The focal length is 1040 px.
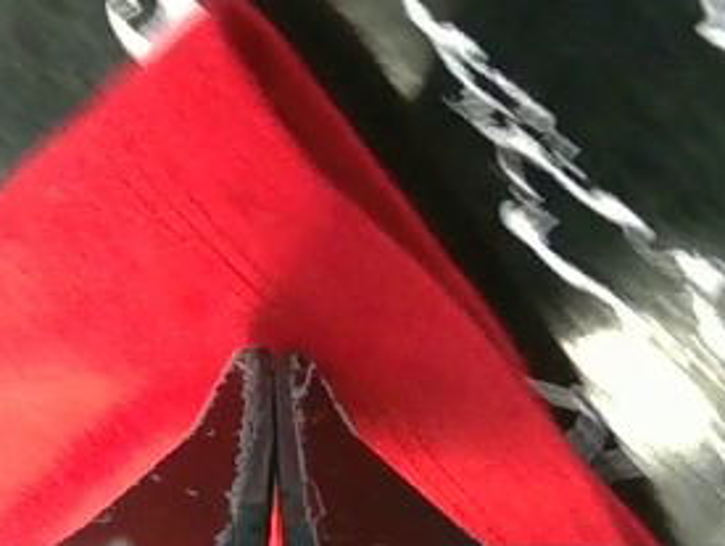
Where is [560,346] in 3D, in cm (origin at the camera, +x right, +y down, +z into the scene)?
(2.6, 1.0, 14.3)

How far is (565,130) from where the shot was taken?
0.415 feet

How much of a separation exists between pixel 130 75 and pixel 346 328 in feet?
0.149

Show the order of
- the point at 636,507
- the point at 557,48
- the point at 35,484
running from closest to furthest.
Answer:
the point at 557,48 < the point at 636,507 < the point at 35,484

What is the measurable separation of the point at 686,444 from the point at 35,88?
4.09 inches

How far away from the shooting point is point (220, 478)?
0.097m

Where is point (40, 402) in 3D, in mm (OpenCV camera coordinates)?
(-54, 21, 169)

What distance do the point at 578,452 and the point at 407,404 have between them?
25 millimetres

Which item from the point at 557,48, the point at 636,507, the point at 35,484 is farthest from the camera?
the point at 35,484

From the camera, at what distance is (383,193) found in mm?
135

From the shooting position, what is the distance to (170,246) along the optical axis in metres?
0.145

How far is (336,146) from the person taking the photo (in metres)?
0.133

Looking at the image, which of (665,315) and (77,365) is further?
(77,365)

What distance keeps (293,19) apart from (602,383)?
0.064 m

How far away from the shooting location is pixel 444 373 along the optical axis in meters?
0.145

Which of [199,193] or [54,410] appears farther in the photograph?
[54,410]

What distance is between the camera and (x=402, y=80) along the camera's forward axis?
12.9 centimetres

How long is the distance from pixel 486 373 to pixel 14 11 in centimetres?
8.2

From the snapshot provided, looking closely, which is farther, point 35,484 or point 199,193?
point 35,484

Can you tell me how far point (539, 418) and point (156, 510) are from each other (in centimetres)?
7.1

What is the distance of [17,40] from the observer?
0.464 ft

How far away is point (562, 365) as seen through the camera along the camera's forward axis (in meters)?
0.144

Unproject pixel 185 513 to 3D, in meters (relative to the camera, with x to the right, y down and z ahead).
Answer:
(-0.015, 0.021, 0.089)
